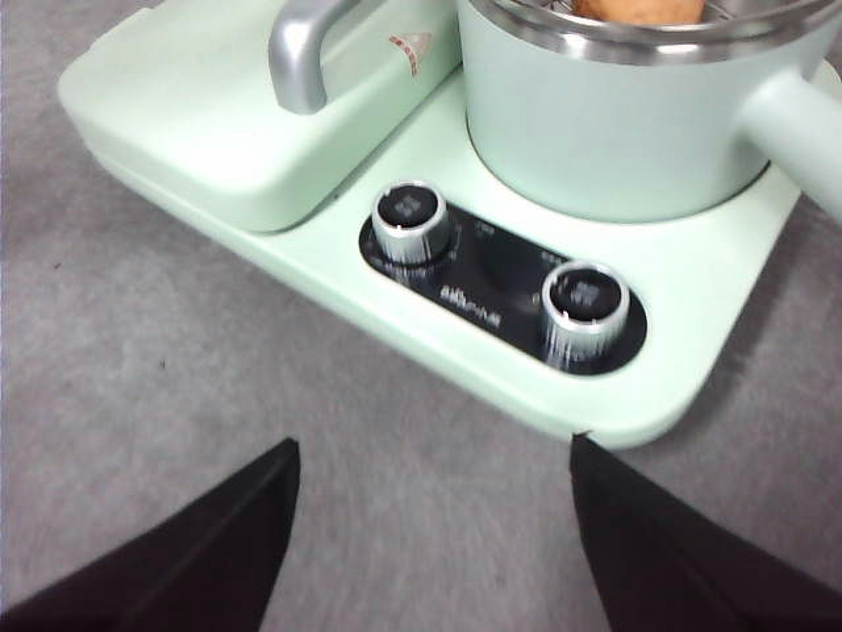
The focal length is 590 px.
How far away is the chrome handle @ (305, 20) from the hand's fingertips?
A. 21.2 centimeters
B. 55.6 centimeters
C. 34.3 centimeters
D. 89.9 centimeters
Answer: A
